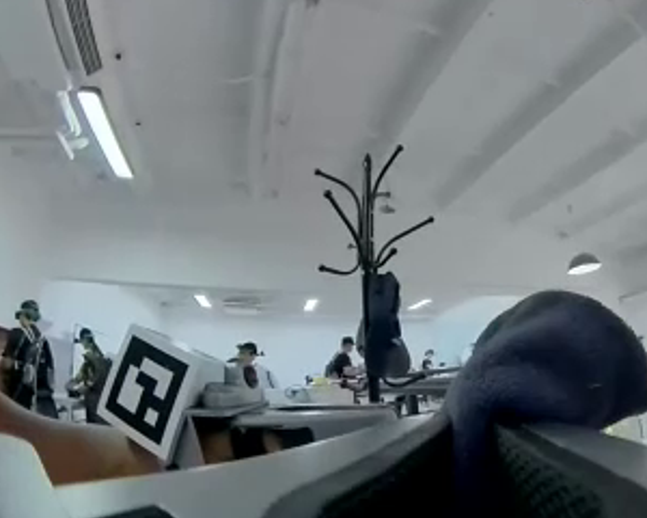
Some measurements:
[request] The dark blue cloth at [529, 389] — depth, in feet? Number only.
[reply] 0.3
[request] Point [462, 102] — depth, in feet? Number only.
[reply] 11.5
[request] Point [225, 387] — depth, in feet? Number only.
[reply] 0.8
[request] Point [443, 191] — depth, in feet? Number only.
[reply] 17.1
[request] Point [270, 20] — depth, in feet? Number only.
[reply] 9.2
